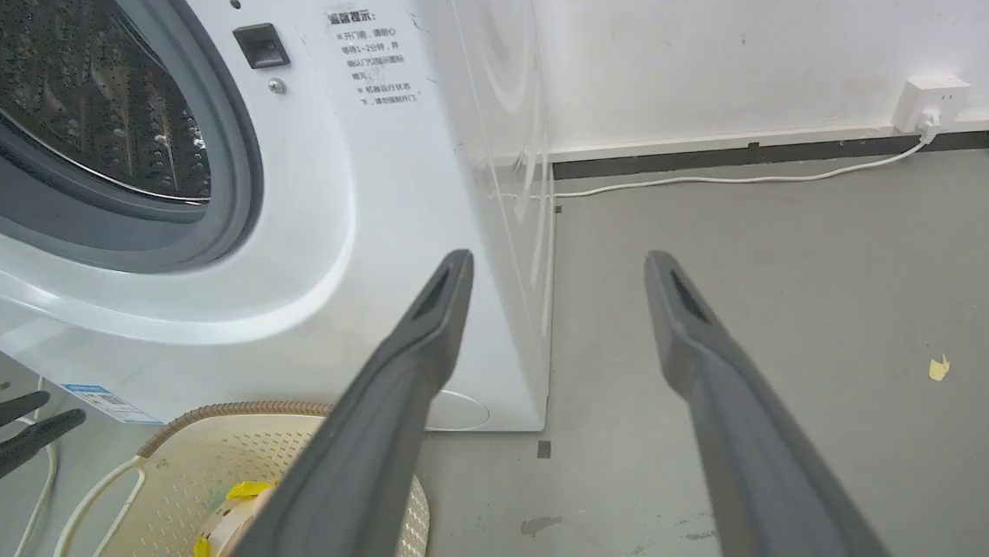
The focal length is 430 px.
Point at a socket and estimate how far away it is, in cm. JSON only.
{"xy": [932, 92], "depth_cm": 73.8}
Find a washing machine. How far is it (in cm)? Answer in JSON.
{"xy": [268, 116], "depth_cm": 26.6}
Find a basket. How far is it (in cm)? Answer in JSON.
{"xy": [230, 444], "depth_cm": 46.5}
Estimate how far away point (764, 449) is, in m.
0.07
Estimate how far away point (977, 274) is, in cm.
63.0
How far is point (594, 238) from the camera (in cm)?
75.7
